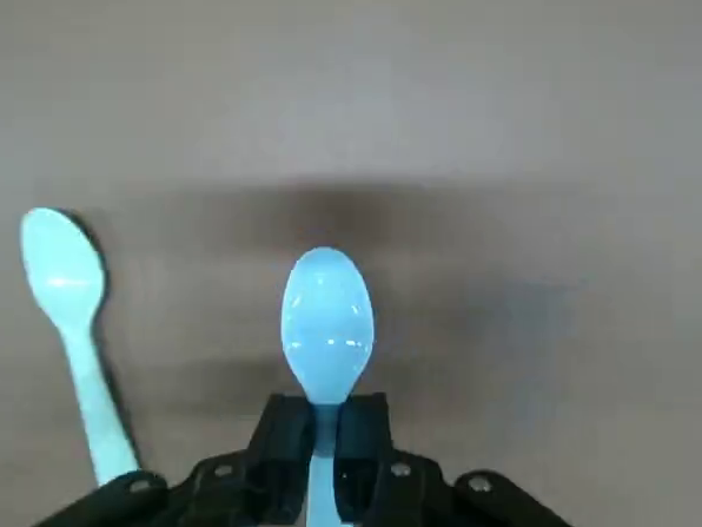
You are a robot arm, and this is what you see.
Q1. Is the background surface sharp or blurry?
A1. The background surface looks soft and blurry.

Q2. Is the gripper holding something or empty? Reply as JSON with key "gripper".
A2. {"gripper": "holding something"}

Q3. Estimate the distance that separates the blue spoon @ (326, 325) and the green spoon @ (66, 276). I need it in centimeters. Number only.
A3. 13

Q4. How far away does the green spoon @ (66, 276) sit from the point where this was shot in centimeters? Number only.
A4. 20

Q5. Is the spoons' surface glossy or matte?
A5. It is glossy, with bright highlights on the bowls.

Q6. what is distance of the surface at (126, 71) to the camera
I need it in centimeters. Number only.
A6. 19

